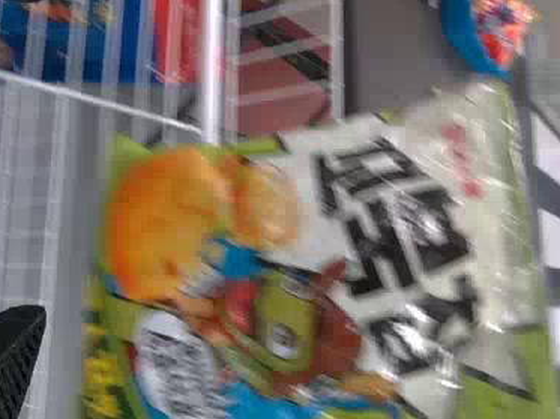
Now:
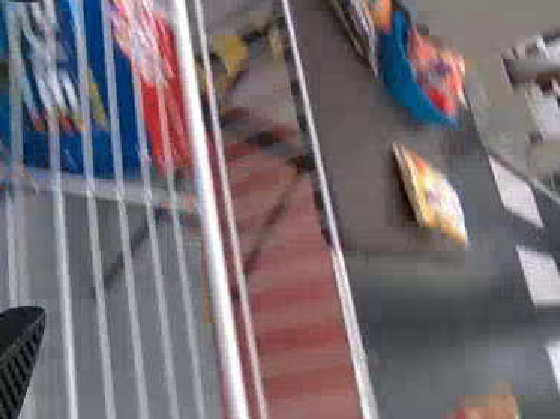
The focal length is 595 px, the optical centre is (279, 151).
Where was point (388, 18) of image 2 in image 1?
out of view
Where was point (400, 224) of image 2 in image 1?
hidden
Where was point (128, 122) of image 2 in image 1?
[132, 19]
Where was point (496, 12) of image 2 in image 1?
out of view
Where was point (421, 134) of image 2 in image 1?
[466, 80]
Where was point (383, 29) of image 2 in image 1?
out of view
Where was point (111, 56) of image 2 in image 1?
out of view
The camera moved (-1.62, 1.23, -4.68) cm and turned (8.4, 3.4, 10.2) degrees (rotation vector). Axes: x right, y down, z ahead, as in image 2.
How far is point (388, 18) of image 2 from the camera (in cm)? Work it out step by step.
Same point in image 1: out of view, so can't triangulate
Depth by eye: about 142.3 cm
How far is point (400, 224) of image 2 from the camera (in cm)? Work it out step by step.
Same point in image 1: hidden, so can't triangulate
Depth by eye: about 121.6 cm
